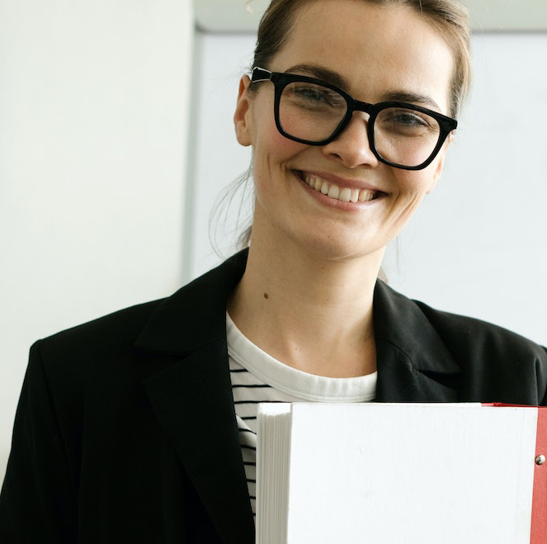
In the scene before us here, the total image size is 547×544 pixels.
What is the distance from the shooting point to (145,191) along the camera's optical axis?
2281 millimetres

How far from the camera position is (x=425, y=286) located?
1.62 m

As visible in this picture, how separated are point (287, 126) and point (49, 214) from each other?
1.50 metres

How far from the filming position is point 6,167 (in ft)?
7.49

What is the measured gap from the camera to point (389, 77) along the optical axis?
2.82ft

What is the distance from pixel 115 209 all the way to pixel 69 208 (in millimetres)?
98

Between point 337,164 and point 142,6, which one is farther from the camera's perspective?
point 142,6

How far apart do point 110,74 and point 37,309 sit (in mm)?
539

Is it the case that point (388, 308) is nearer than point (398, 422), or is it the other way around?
point (398, 422)

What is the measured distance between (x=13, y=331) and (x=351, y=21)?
5.07 ft

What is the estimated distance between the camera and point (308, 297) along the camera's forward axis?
91 cm

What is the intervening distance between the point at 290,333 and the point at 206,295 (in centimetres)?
9

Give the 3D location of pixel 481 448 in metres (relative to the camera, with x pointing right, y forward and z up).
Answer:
(0.15, 0.73, -0.13)

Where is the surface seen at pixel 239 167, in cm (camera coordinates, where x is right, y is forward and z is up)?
(-5, 165, 17)

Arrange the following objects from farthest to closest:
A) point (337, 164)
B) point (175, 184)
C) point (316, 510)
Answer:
point (175, 184)
point (337, 164)
point (316, 510)

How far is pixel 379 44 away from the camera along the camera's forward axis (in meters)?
0.87

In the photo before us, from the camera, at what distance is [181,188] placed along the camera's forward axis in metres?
2.29

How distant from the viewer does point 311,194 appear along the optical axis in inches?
34.0

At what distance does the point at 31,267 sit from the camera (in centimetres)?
226

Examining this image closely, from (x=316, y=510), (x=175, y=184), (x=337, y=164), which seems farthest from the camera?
(x=175, y=184)

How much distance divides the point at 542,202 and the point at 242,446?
0.92 metres

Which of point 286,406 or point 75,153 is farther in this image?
point 75,153

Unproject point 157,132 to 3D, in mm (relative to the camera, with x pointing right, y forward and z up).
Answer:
(-253, 2292, 303)
